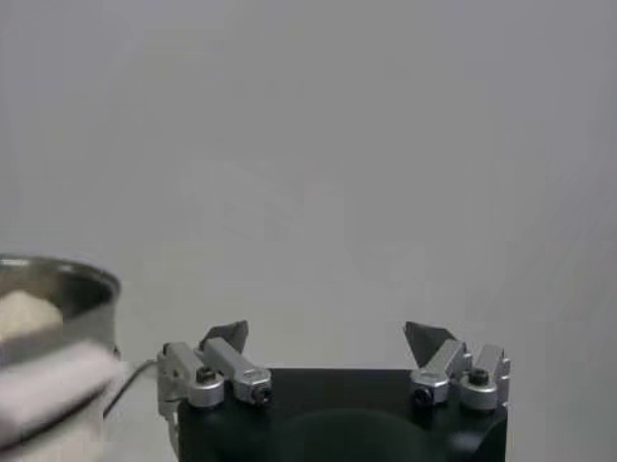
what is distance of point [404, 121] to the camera 0.508 m.
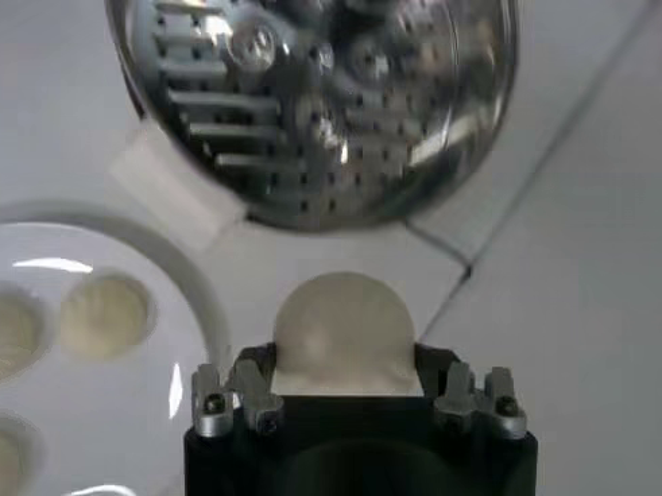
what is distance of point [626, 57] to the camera 0.688 m.
